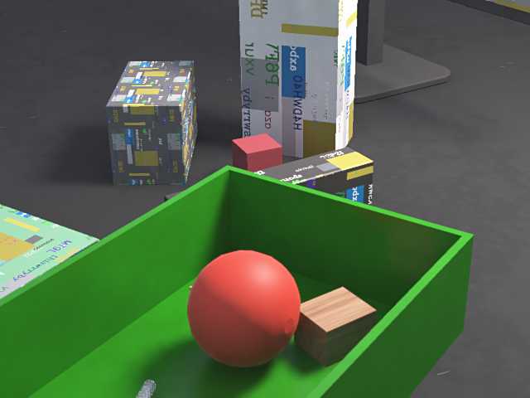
camera-nearest of the box at x=152, y=123 and point x=229, y=337:
point x=229, y=337
range to the block at x=333, y=325:
55.2 centimetres
lens-to-point x=11, y=280 distance:
62.6 centimetres
